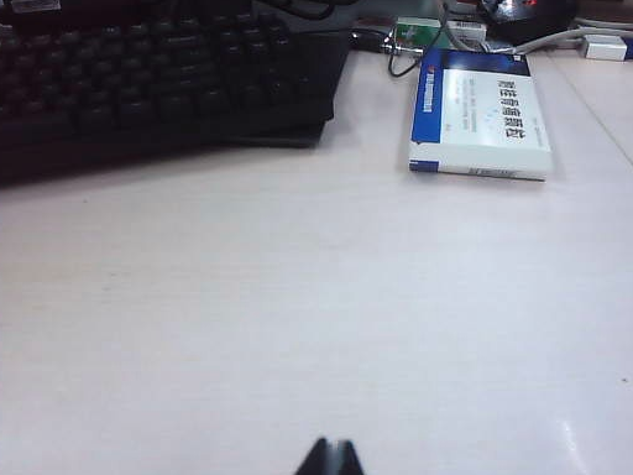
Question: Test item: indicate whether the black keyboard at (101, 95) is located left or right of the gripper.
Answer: Left, no doubt.

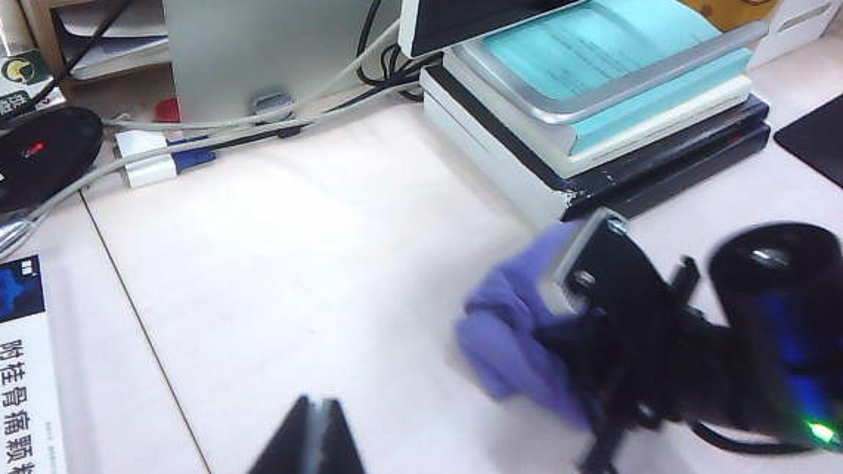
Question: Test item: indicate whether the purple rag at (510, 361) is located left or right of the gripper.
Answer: Right, no doubt.

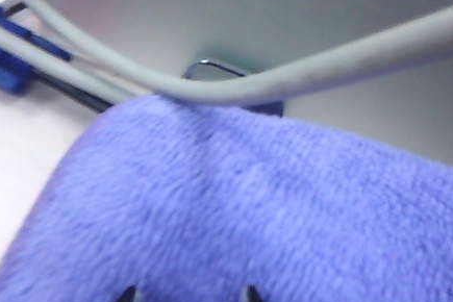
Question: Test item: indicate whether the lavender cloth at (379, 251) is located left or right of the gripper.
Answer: Right, no doubt.

